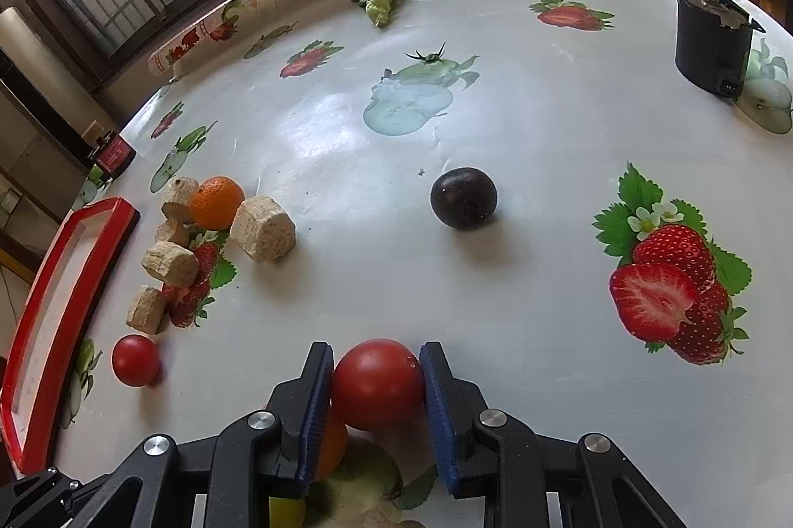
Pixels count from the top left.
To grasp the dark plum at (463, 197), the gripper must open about 2.8 cm.
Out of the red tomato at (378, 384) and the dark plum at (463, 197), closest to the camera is the red tomato.
